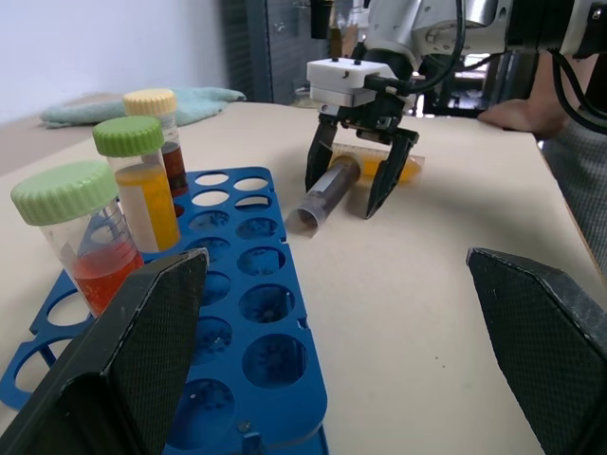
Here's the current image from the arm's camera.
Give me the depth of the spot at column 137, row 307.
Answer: Roughly 6.6 cm.
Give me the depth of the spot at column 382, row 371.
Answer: Roughly 20.0 cm.
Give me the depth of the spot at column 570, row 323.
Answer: Roughly 6.3 cm.
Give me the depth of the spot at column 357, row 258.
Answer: Roughly 28.3 cm.
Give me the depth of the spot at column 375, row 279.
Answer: Roughly 26.3 cm.
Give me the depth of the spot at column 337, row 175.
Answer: Roughly 35.1 cm.
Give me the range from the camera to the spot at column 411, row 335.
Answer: Roughly 22.0 cm.
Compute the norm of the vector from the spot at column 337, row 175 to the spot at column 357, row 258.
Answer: Roughly 10.0 cm.
